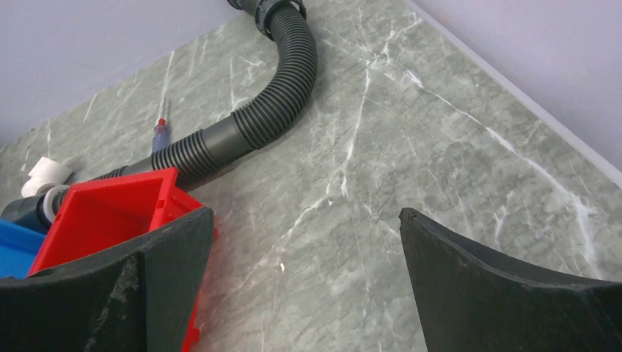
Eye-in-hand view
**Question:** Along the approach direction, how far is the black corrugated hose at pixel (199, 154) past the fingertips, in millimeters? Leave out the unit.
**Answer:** 145

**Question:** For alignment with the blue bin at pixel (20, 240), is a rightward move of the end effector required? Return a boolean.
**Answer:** False

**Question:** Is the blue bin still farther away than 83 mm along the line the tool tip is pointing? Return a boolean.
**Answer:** False

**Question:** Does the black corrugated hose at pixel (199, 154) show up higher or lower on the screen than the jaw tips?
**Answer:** Higher

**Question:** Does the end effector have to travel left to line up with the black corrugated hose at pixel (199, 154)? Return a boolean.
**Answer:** True

